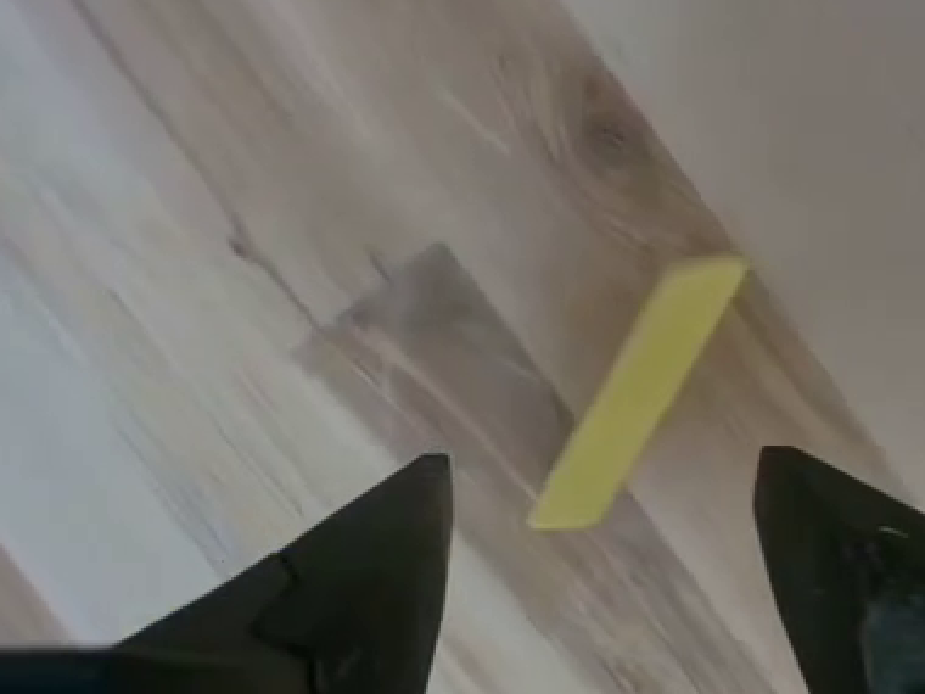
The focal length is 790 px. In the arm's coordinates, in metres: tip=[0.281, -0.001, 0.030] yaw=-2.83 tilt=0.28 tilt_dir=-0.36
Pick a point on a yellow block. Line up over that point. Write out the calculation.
Yellow block: pixel (690, 300)
Spot straight below the gripper: (642, 412)
Offset right in the image ≈ 0.008 m
Offset up in the image ≈ 0.022 m
Image right, in the arm's axes = (cos(yaw), sin(yaw)) = (cos(-2.83), sin(-2.83)) = (-0.952, -0.307)
Image up, in the arm's axes = (-sin(yaw), cos(yaw)) = (0.307, -0.952)
Move = offset right × image right + offset up × image up = 0.008 × (-0.952, -0.307) + 0.022 × (0.307, -0.952) = (-0.001, -0.023) m
Goal = tip + move = (0.281, -0.001) + (-0.001, -0.023) = (0.280, -0.024) m
Length of the move = √((-0.001)² + (-0.023)²) = 0.023 m
Lined up already (within 0.02 m)? 0.023 ≥ 0.02, so no
